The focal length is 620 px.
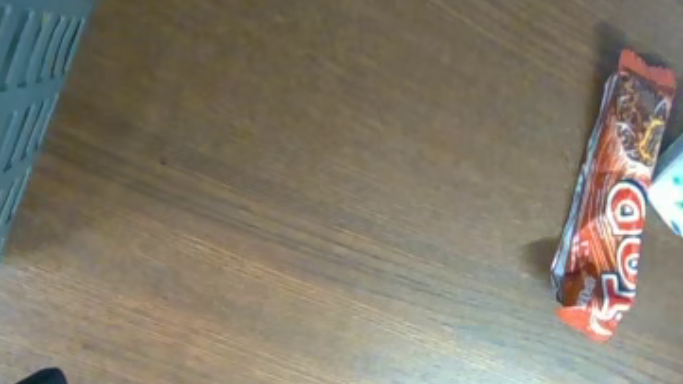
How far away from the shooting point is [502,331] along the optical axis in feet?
1.299

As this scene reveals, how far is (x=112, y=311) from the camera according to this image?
36.5 cm

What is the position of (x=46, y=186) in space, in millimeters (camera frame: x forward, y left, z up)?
(348, 161, 3)

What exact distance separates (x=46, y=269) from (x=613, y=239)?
333 millimetres

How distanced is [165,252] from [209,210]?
0.035 meters

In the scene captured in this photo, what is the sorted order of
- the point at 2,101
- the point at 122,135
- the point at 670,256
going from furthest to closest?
the point at 670,256, the point at 122,135, the point at 2,101

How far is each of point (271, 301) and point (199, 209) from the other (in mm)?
70

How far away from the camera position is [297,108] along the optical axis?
35.4cm

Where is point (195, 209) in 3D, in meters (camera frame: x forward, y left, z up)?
(0.359, 0.083, -0.010)

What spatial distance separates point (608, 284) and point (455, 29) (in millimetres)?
182

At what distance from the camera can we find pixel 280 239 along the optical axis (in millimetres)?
368

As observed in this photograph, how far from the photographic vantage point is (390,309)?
38.4cm

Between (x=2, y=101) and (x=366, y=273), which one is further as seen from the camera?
(x=366, y=273)

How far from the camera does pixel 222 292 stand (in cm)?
37.0

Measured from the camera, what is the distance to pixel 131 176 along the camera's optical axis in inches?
13.83

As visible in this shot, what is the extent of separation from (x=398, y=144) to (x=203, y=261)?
0.133 m

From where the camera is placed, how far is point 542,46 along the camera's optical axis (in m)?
0.362

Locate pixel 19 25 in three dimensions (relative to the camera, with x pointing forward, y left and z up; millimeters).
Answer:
(202, 103, 53)

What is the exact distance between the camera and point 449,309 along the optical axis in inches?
15.30

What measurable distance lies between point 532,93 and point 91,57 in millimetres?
252

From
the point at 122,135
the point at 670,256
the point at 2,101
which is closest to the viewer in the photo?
the point at 2,101

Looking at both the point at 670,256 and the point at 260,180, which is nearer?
the point at 260,180

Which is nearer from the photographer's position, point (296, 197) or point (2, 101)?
point (2, 101)
